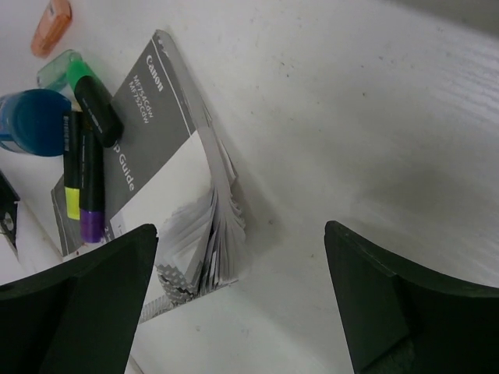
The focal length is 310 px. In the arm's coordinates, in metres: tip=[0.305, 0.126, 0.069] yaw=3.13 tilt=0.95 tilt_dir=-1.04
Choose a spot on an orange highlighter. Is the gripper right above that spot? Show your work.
Orange highlighter: at (56, 19)
Going straight down, the gripper lands at: (286, 214)
Offset right in the picture ≈ -0.243 m
Offset up in the picture ≈ 0.170 m
Picture right, in the arm's axes = (cos(yaw), sin(yaw)) = (cos(3.13), sin(3.13)) = (-1.000, 0.012)
Picture up, in the arm's axes = (-sin(yaw), cos(yaw)) = (-0.012, -1.000)
Move = offset right × picture right + offset up × picture up = -0.243 × (-1.000, 0.012) + 0.170 × (-0.012, -1.000) = (0.241, -0.173) m
Goal = tip + move = (0.305, 0.126) + (0.241, -0.173) = (0.546, -0.047) m
Length of the move = √(0.241² + (-0.173)²) = 0.297 m
Lined up (within 0.02 m)? 0.297 ≥ 0.02, so no
